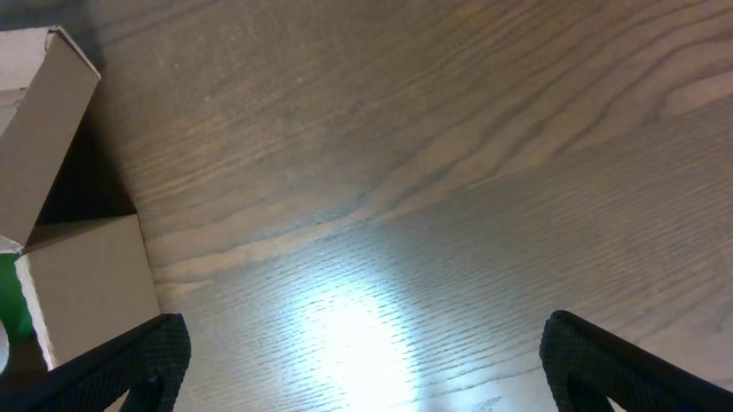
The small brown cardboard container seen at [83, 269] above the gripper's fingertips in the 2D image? yes
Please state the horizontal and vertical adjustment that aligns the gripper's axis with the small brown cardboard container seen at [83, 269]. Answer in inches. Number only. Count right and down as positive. (-7.0, 2.5)
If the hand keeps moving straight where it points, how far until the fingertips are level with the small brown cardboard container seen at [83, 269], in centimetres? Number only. 12.2
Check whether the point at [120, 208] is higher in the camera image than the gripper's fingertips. yes
